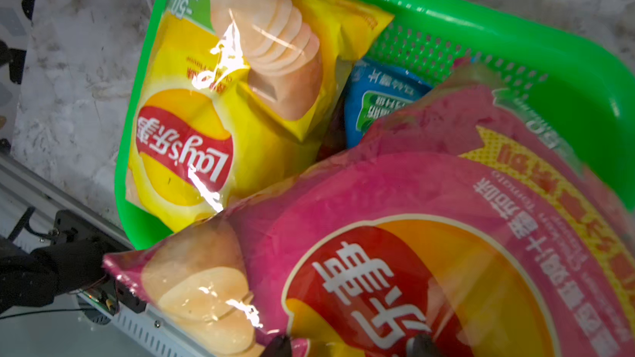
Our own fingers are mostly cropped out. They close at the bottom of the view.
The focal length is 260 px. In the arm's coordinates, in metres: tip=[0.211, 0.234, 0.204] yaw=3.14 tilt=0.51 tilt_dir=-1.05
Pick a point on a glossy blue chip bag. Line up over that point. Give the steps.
Glossy blue chip bag: pixel (384, 87)
Going straight down, the gripper lands at: (353, 348)
Offset right in the picture: about -0.005 m (as if seen from straight overhead; perspective puts the point's pixel right of the landing spot)
Offset up in the picture: about 0.129 m
Picture right, in the arm's axes = (cos(yaw), sin(yaw)) = (cos(3.14), sin(3.14)) = (-1.000, 0.002)
Picture up, in the arm's axes = (-sin(yaw), cos(yaw)) = (-0.002, -1.000)
Move = offset right * picture right + offset up * picture up = -0.005 * (-1.000, 0.002) + 0.129 * (-0.002, -1.000) = (0.005, -0.129) m
Goal = tip + move = (0.211, 0.234) + (0.005, -0.129) = (0.216, 0.105) m
Length of the move = sqrt(0.005^2 + (-0.129)^2) = 0.129 m
Already lined up (within 0.02 m)? 0.129 >= 0.02, so no
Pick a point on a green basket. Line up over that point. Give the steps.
Green basket: pixel (578, 86)
Going straight down, the gripper lands at: (353, 348)
Offset right in the picture: about 0.116 m
Offset up in the picture: about 0.116 m
Picture right, in the arm's axes = (cos(yaw), sin(yaw)) = (cos(3.14), sin(3.14)) = (-1.000, 0.002)
Picture up, in the arm's axes = (-sin(yaw), cos(yaw)) = (-0.002, -1.000)
Move = offset right * picture right + offset up * picture up = 0.116 * (-1.000, 0.002) + 0.116 * (-0.002, -1.000) = (-0.116, -0.116) m
Goal = tip + move = (0.211, 0.234) + (-0.116, -0.116) = (0.095, 0.118) m
Length of the move = sqrt((-0.116)^2 + (-0.116)^2) = 0.164 m
Already lined up (within 0.02 m)? 0.164 >= 0.02, so no
